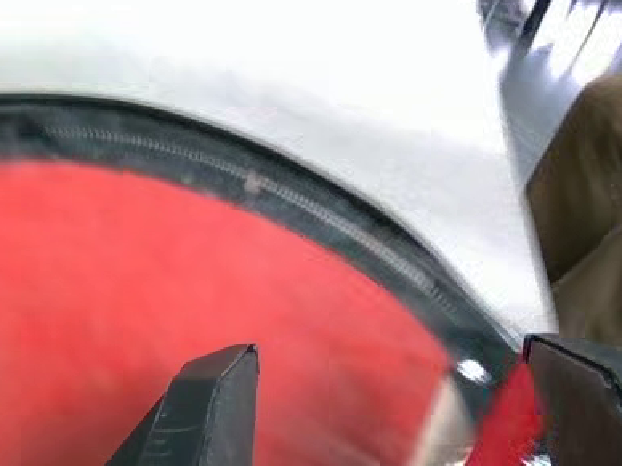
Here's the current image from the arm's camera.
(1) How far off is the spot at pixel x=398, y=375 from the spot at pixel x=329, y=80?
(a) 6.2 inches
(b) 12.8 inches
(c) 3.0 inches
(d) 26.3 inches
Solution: a
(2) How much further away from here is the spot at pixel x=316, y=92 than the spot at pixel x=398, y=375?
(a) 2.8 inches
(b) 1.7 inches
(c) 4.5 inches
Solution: c
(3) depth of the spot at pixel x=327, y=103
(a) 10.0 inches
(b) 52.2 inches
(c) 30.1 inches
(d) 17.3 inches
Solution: a
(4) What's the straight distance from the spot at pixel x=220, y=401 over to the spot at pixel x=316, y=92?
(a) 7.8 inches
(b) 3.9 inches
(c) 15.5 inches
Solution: a
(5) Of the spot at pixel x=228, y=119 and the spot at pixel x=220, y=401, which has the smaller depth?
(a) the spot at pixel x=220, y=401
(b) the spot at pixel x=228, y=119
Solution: a
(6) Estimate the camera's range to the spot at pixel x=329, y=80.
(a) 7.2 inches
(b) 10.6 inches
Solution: b
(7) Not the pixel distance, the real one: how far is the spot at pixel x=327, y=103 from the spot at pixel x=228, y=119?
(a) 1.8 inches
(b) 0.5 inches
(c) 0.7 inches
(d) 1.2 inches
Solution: a
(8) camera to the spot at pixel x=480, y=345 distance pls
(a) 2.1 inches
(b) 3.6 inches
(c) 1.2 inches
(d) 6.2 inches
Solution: d
